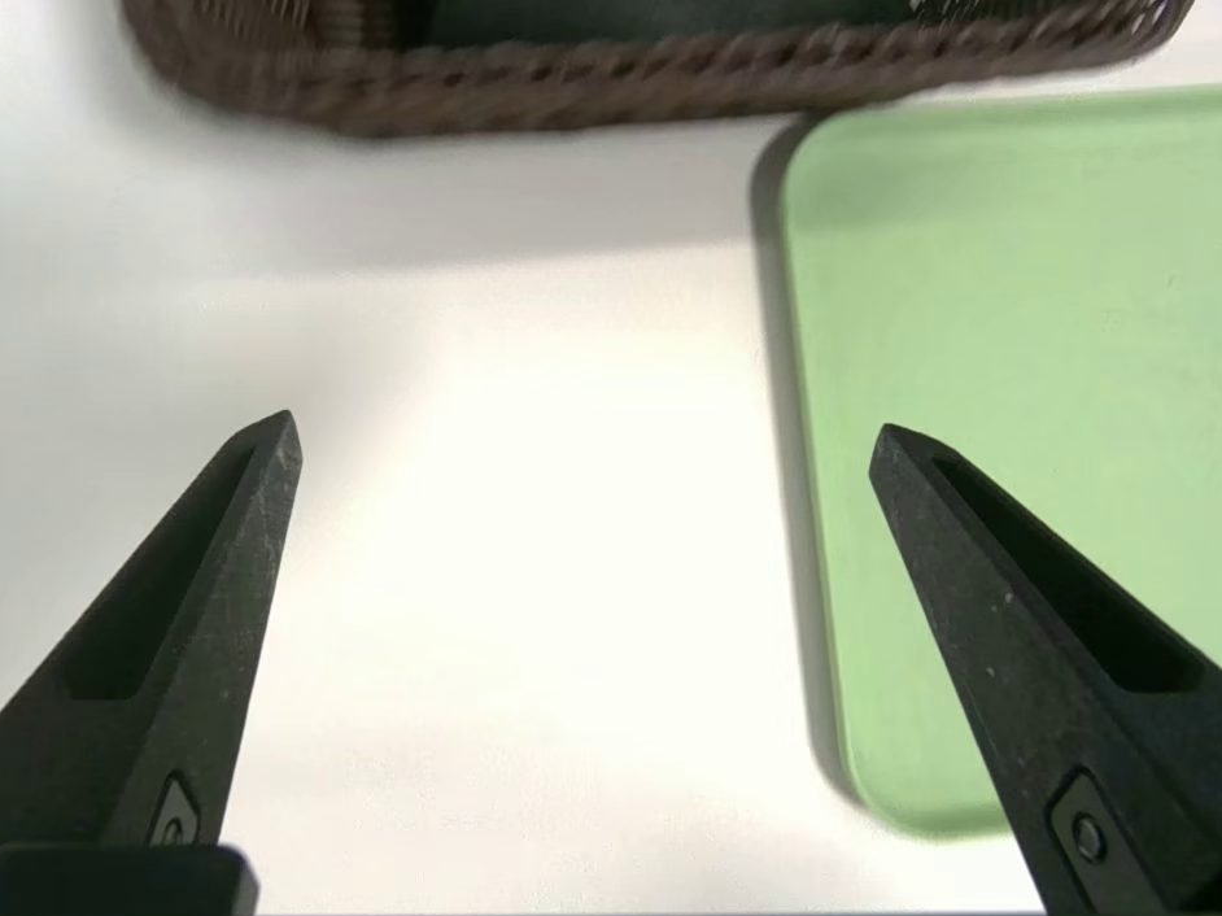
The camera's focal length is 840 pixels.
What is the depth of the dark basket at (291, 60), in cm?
23.6
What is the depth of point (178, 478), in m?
0.307
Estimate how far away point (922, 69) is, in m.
0.236
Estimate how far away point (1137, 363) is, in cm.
32.0
